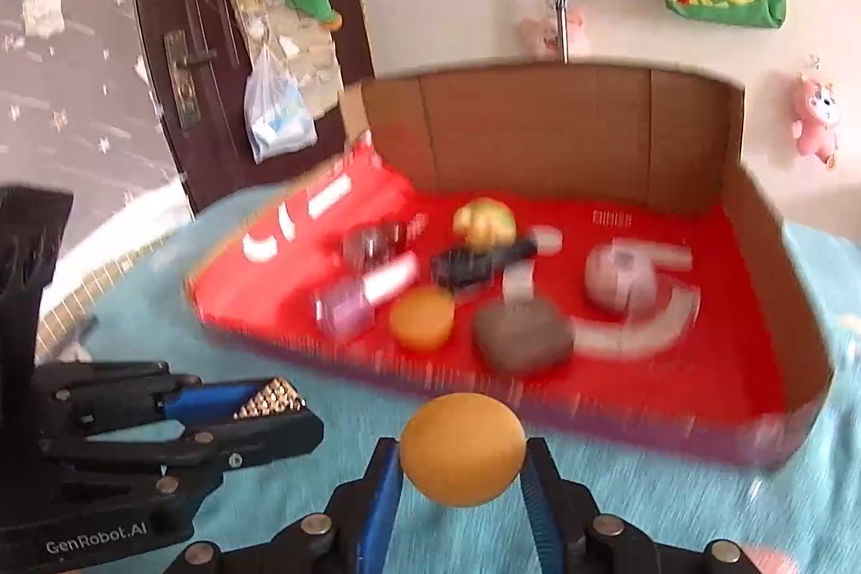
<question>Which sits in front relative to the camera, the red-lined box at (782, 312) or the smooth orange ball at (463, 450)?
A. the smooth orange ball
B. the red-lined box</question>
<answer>A.</answer>
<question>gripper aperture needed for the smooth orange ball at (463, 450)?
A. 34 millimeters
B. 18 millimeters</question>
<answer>A.</answer>
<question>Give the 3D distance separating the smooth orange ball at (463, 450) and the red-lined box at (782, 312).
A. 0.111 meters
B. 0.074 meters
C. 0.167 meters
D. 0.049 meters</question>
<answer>C.</answer>
